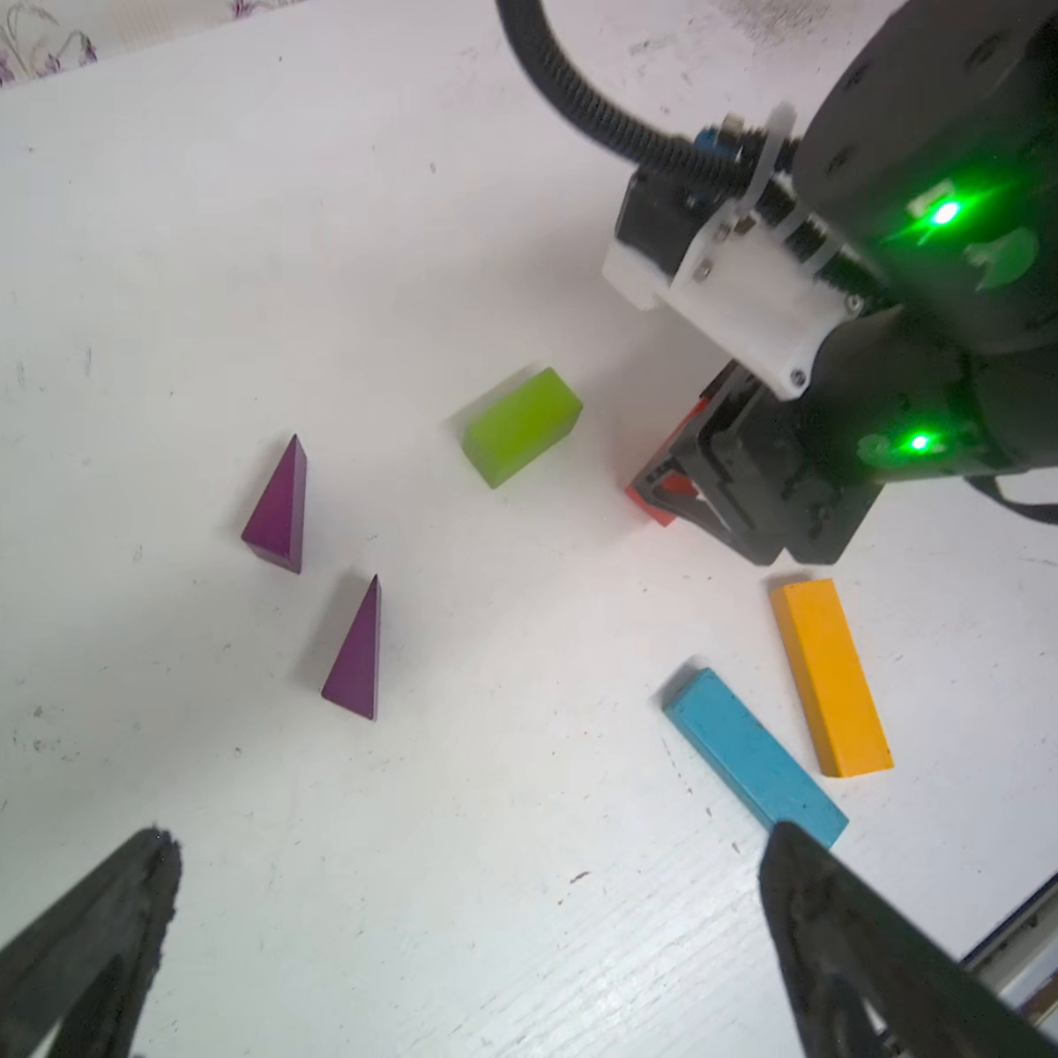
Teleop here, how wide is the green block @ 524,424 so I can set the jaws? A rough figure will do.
3 centimetres
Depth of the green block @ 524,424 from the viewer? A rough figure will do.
32 centimetres
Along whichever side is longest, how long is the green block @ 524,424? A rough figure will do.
6 centimetres
